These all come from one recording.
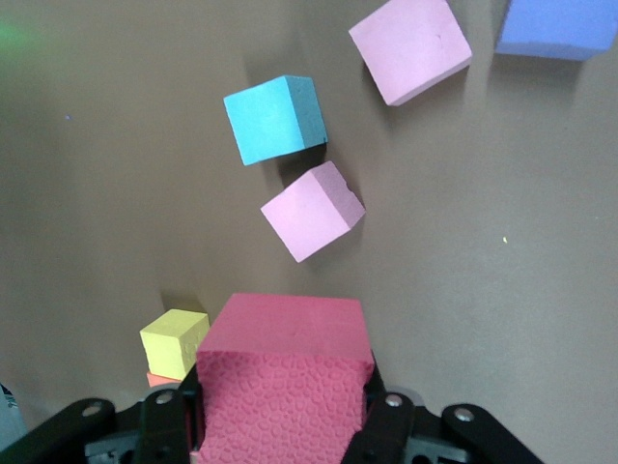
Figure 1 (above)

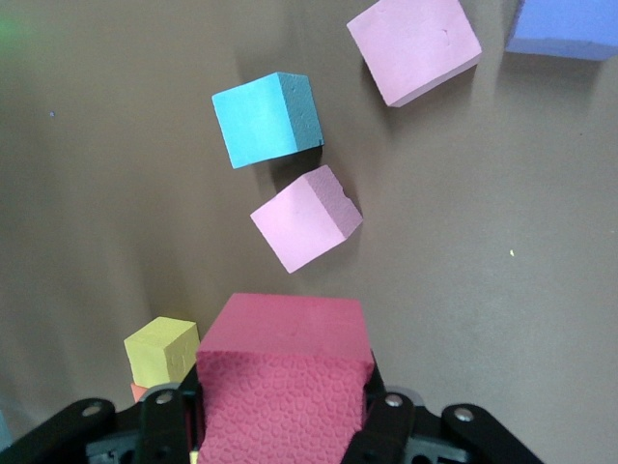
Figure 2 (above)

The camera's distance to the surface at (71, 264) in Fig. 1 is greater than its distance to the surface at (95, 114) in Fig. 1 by 11 centimeters.
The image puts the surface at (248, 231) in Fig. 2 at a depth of 39 centimeters.
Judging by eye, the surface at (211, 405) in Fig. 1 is 13 centimeters from the camera.
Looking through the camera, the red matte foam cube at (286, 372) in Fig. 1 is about 13 centimeters away.
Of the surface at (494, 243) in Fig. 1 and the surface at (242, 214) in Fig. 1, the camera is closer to the surface at (494, 243) in Fig. 1.
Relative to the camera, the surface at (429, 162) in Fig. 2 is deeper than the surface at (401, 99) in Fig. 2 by 6 centimeters.
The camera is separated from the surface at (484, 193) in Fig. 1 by 32 centimeters.
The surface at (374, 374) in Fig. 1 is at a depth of 13 centimeters.
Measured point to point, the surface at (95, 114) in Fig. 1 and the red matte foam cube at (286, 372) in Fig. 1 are 45 centimeters apart.
